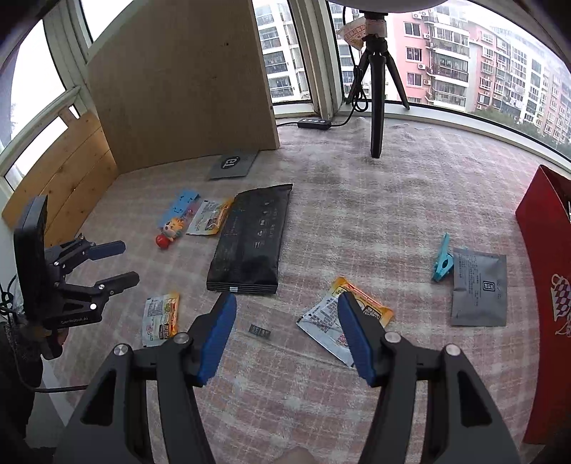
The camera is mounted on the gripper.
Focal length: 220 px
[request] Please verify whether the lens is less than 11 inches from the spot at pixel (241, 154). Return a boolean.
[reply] false
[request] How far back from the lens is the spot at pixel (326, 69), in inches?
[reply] 12.3 inches
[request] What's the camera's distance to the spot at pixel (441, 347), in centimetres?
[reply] 13.4 centimetres
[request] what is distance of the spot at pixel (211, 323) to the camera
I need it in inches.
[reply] 3.3 inches
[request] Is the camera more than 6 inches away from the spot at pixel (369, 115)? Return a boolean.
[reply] true
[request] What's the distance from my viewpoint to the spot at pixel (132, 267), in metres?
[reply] 0.270 metres
